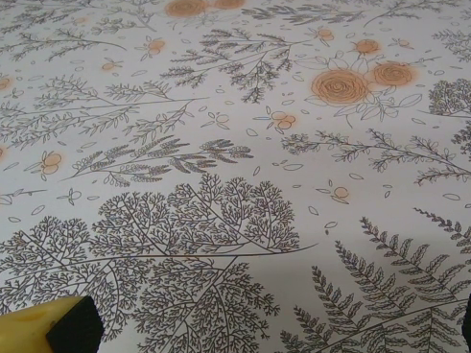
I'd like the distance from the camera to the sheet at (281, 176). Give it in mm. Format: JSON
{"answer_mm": 214}
